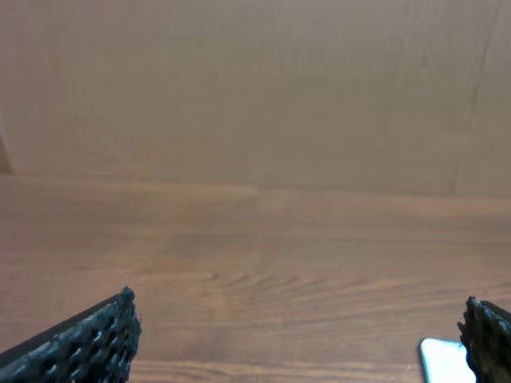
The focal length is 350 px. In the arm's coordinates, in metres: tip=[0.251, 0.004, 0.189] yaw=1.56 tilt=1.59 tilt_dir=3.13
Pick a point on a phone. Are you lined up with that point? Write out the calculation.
Phone: at (444, 352)
Going straight down, the gripper lands: below the picture
Error right in the picture: about 0.149 m
Error up in the picture: about 0.158 m
Picture right, in the arm's axes = (cos(yaw), sin(yaw)) = (cos(1.56), sin(1.56)) = (0.011, 1.000)
Picture up, in the arm's axes = (-sin(yaw), cos(yaw)) = (-1.000, 0.011)
Move = error right * picture right + error up * picture up = 0.149 * (0.011, 1.000) + 0.158 * (-1.000, 0.011) = (-0.156, 0.151) m
Goal = tip + move = (0.251, 0.004) + (-0.156, 0.151) = (0.095, 0.155) m
Length of the move = sqrt((-0.156)^2 + 0.151^2) = 0.217 m
Lined up (within 0.02 m)? 0.217 >= 0.02, so no
